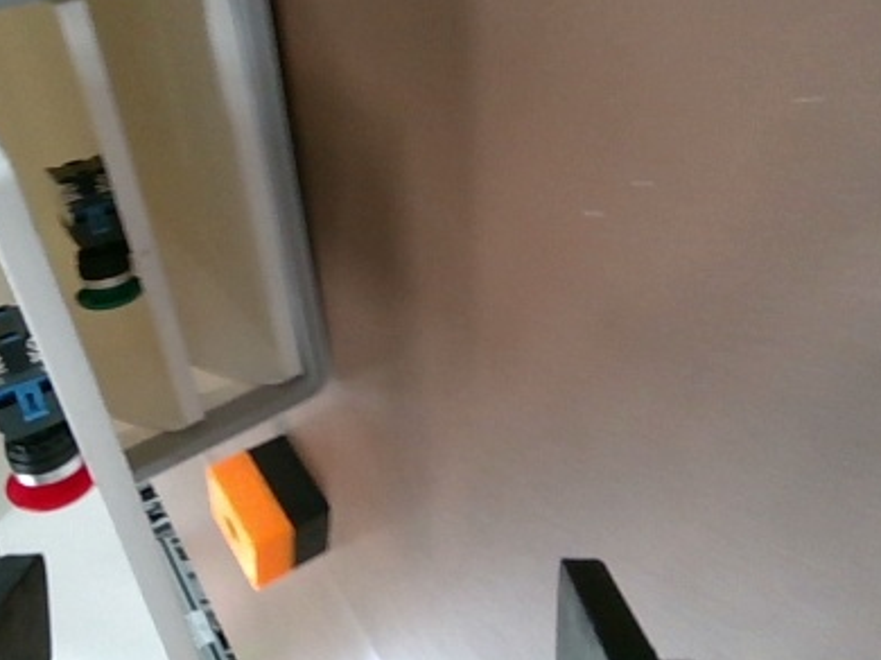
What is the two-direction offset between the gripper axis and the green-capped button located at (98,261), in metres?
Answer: left 0.128 / up 0.044
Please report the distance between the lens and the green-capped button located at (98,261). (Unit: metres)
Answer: 0.467
